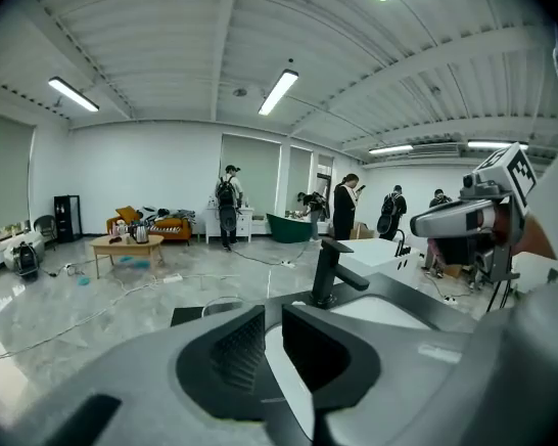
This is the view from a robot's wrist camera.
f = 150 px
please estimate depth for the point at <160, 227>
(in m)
2.5
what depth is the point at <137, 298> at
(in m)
1.1
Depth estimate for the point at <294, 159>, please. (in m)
4.2
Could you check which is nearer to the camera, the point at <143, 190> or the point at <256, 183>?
point at <143, 190>
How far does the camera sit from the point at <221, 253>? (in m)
2.6
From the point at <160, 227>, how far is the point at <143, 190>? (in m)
1.1
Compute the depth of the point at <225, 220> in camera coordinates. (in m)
2.8
